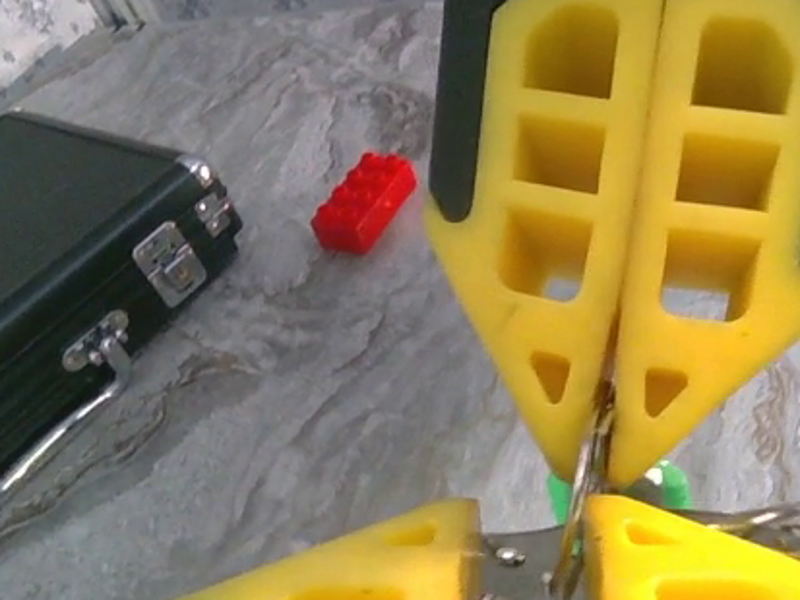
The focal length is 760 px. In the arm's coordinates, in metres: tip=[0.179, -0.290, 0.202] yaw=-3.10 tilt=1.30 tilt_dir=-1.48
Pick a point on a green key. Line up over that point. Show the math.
Green key: at (659, 480)
Spot straight below the gripper: (535, 564)
Gap right in the image ≈ 0.017 m
Gap up in the image ≈ 0.009 m
Image right, in the arm's axes = (cos(yaw), sin(yaw)) = (cos(-3.10), sin(-3.10)) = (-0.999, -0.042)
Image up, in the arm's axes = (-sin(yaw), cos(yaw)) = (0.042, -0.999)
Move = gap right · image right + gap up · image up = 0.017 · (-0.999, -0.042) + 0.009 · (0.042, -0.999) = (-0.017, -0.010) m
Goal = tip + move = (0.179, -0.290) + (-0.017, -0.010) = (0.162, -0.300) m
Distance to move = √((-0.017)² + (-0.010)²) = 0.01972 m
Already lined up (within 0.02 m)? 0.01972 < 0.02, so yes
